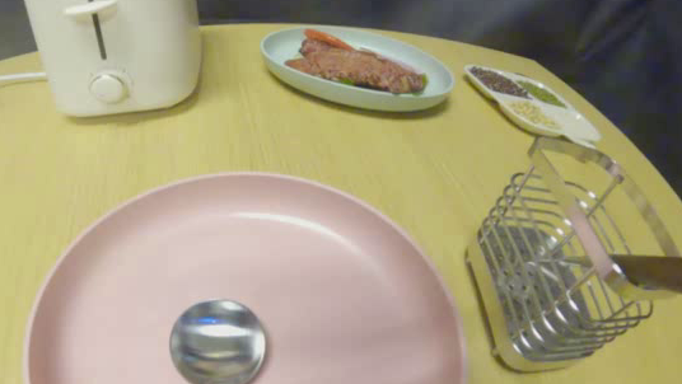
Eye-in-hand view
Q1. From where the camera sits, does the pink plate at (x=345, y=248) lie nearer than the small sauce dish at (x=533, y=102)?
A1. yes

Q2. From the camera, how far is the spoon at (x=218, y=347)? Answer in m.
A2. Maybe 0.164 metres.

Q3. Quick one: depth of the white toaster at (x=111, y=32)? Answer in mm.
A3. About 259 millimetres.

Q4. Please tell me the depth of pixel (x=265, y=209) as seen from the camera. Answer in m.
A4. Somewhere near 0.241 metres.

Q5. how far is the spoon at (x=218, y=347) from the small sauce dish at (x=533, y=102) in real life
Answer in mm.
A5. Roughly 525 millimetres in a straight line.

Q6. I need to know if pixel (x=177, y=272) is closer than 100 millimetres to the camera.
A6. no

